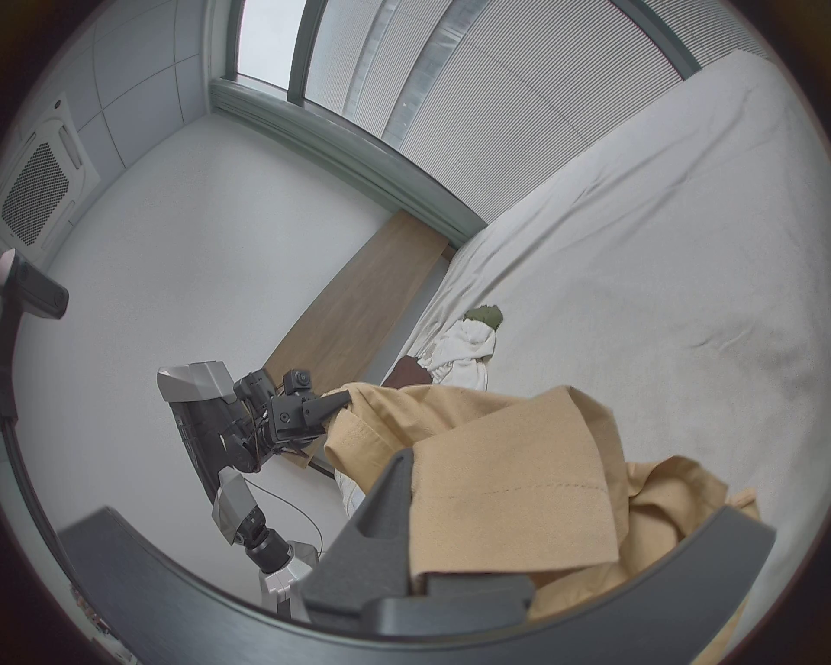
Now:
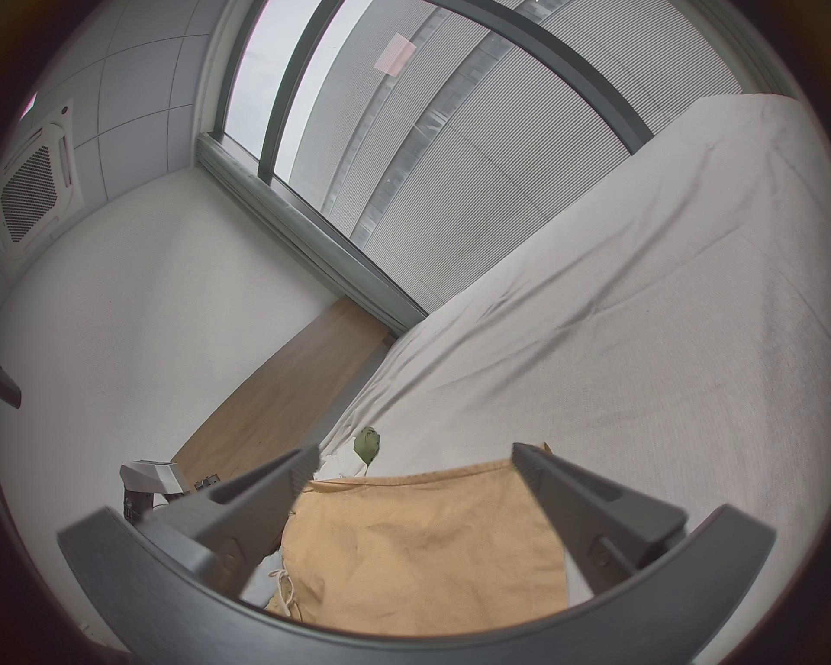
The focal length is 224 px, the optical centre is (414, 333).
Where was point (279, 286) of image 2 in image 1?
[332, 206]
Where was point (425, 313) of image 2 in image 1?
[485, 221]
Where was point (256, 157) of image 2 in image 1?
[282, 87]
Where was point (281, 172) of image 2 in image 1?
[312, 97]
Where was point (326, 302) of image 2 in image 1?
[383, 218]
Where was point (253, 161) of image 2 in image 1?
[280, 91]
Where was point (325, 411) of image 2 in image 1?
[399, 318]
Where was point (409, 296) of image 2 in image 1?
[467, 206]
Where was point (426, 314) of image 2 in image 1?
[487, 222]
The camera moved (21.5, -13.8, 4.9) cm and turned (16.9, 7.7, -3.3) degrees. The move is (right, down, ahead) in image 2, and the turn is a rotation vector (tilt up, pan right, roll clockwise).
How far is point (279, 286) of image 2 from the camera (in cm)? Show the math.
Match in image 1: (332, 206)
Lens distortion: too large to triangulate
Depth by eye ≈ 129.9 cm
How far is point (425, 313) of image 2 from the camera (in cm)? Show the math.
Match in image 1: (485, 221)
Lens distortion: too large to triangulate
Depth by eye ≈ 138.7 cm
